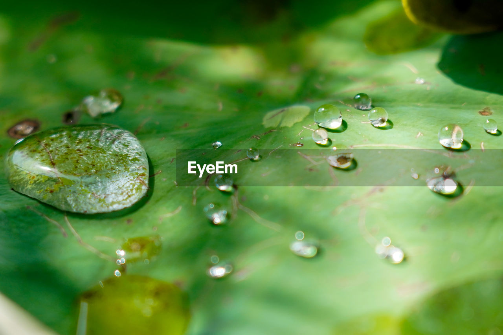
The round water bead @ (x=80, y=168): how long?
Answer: 21 mm, roughly.
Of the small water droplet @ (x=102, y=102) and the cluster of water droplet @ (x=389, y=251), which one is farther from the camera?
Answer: Probably the small water droplet.
